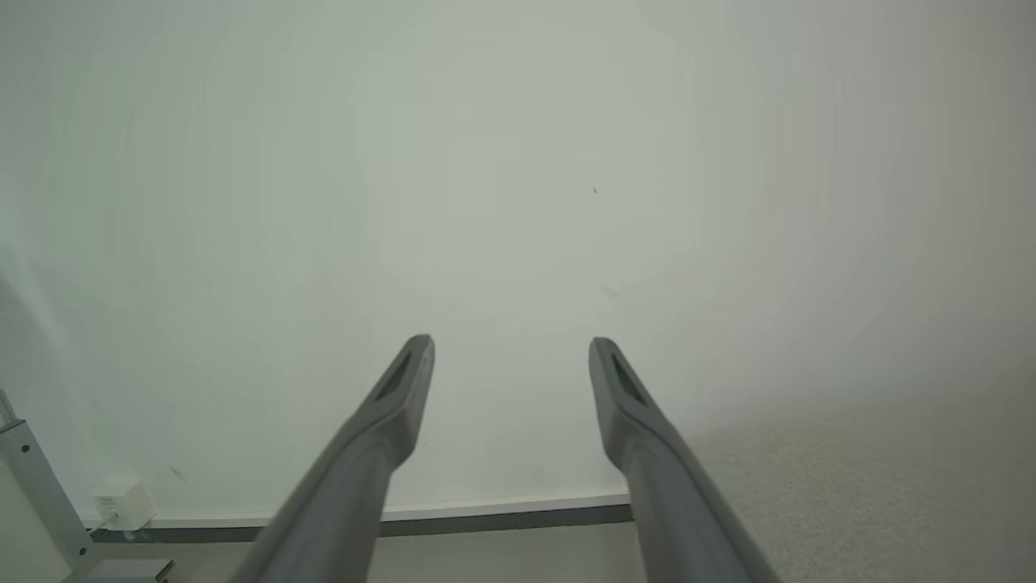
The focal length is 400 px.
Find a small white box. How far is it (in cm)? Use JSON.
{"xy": [122, 507], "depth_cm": 77.3}
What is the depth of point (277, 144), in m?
0.584
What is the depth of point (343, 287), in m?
0.645
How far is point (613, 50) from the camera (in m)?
0.515
